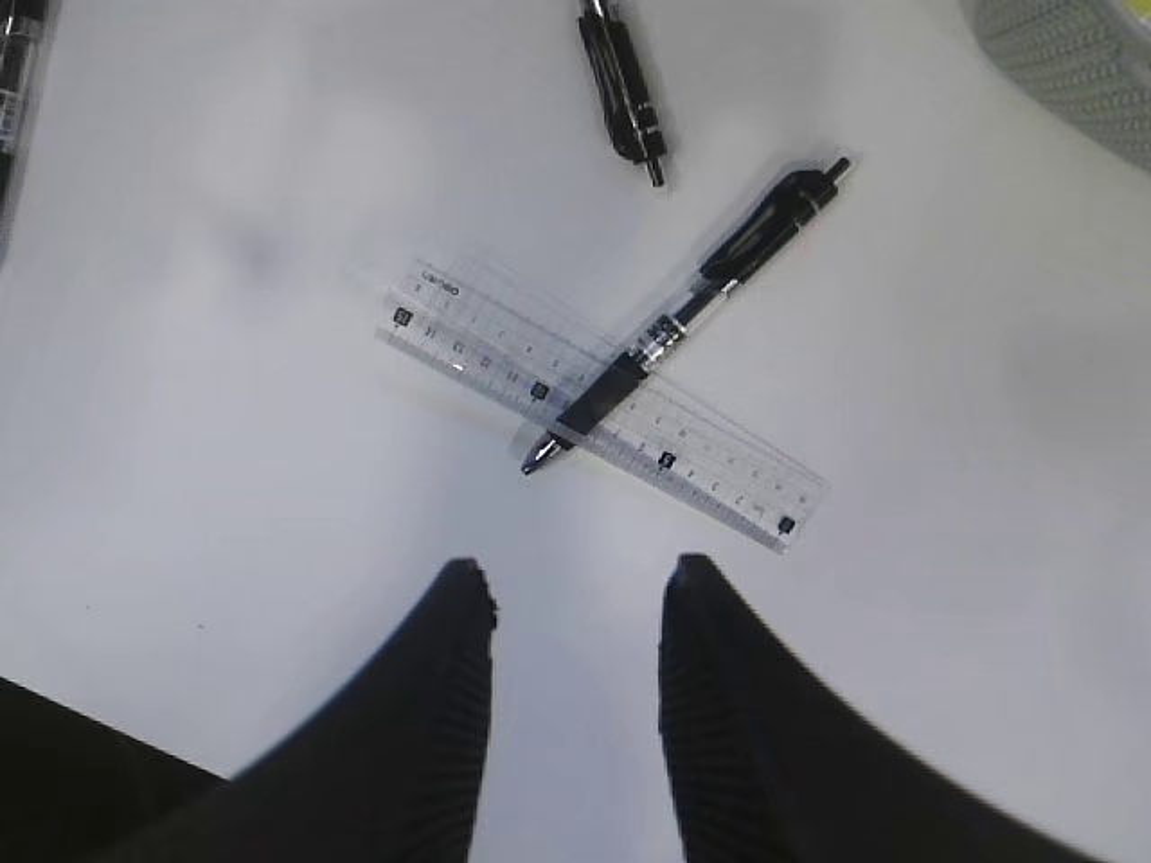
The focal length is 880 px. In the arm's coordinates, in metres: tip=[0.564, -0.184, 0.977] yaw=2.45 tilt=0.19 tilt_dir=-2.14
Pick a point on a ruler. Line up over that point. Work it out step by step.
Ruler: at (464, 328)
Going straight down, the gripper lands at: (572, 343)
Offset right in the picture ≈ -0.036 m
Offset up in the picture ≈ 0.005 m
Picture right, in the arm's axes = (cos(yaw), sin(yaw)) = (cos(2.45), sin(2.45)) = (-0.770, 0.638)
Picture up, in the arm's axes = (-sin(yaw), cos(yaw)) = (-0.638, -0.770)
Move = offset right × picture right + offset up × picture up = -0.036 × (-0.770, 0.638) + 0.005 × (-0.638, -0.770) = (0.025, -0.027) m
Goal = tip + move = (0.564, -0.184) + (0.025, -0.027) = (0.589, -0.211) m
Distance to move = √(0.025² + (-0.027)²) = 0.037 m
Lined up already (within 0.02 m)? 0.037 ≥ 0.02, so no
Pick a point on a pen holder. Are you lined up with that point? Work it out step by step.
Pen holder: at (1076, 54)
Going straight down, the gripper lands at: (572, 343)
Offset right in the picture ≈ 0.129 m
Offset up in the picture ≈ 0.084 m
Picture right, in the arm's axes = (cos(yaw), sin(yaw)) = (cos(2.45), sin(2.45)) = (-0.770, 0.638)
Picture up, in the arm's axes = (-sin(yaw), cos(yaw)) = (-0.638, -0.770)
Move = offset right × picture right + offset up × picture up = 0.129 × (-0.770, 0.638) + 0.084 × (-0.638, -0.770) = (-0.153, 0.018) m
Goal = tip + move = (0.564, -0.184) + (-0.153, 0.018) = (0.411, -0.166) m
Distance to move = √((-0.153)² + 0.018²) = 0.154 m
Lined up (within 0.02 m)? 0.154 ≥ 0.02, so no
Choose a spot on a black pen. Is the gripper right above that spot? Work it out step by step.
Black pen: at (801, 193)
Going straight down, the gripper lands at: (572, 343)
Offset right in the picture ≈ 0.073 m
Offset up in the picture ≈ 0.049 m
Picture right, in the arm's axes = (cos(yaw), sin(yaw)) = (cos(2.45), sin(2.45)) = (-0.770, 0.638)
Picture up, in the arm's axes = (-sin(yaw), cos(yaw)) = (-0.638, -0.770)
Move = offset right × picture right + offset up × picture up = 0.073 × (-0.770, 0.638) + 0.049 × (-0.638, -0.770) = (-0.087, 0.009) m
Goal = tip + move = (0.564, -0.184) + (-0.087, 0.009) = (0.477, -0.175) m
Distance to move = √((-0.087)² + 0.009²) = 0.087 m
Lined up (within 0.02 m)? 0.087 ≥ 0.02, so no
